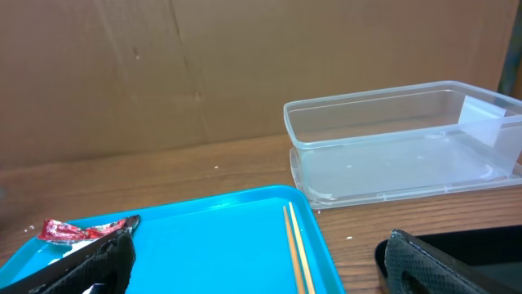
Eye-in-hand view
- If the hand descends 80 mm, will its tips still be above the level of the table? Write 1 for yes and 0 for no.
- 1.
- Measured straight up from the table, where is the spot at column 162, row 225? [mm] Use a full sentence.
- The spot at column 162, row 225 is 0 mm above the table.
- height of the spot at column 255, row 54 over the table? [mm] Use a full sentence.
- The spot at column 255, row 54 is 189 mm above the table.
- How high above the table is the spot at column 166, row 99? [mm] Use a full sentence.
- The spot at column 166, row 99 is 123 mm above the table.
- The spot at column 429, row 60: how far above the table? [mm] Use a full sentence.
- Measured up from the table, the spot at column 429, row 60 is at 124 mm.
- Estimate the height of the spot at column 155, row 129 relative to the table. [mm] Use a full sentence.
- Relative to the table, the height of the spot at column 155, row 129 is 54 mm.
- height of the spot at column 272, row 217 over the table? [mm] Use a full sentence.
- Relative to the table, the height of the spot at column 272, row 217 is 0 mm.
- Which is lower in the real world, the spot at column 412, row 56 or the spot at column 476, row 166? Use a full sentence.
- Of the spot at column 412, row 56 and the spot at column 476, row 166, the spot at column 476, row 166 is lower.
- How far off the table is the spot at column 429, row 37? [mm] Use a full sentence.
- Relative to the table, the height of the spot at column 429, row 37 is 169 mm.
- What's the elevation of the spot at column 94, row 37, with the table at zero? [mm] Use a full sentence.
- The spot at column 94, row 37 is 272 mm above the table.
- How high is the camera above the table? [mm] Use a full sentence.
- The lens's height over the table is 256 mm.
